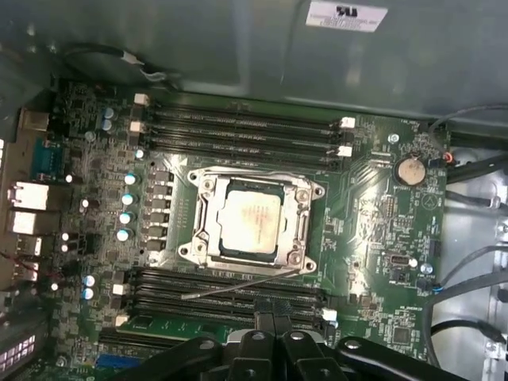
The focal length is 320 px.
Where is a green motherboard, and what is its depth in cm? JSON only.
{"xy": [375, 170], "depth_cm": 24.0}
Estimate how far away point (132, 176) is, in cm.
23.1
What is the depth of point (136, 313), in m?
0.230
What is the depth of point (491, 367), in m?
0.248
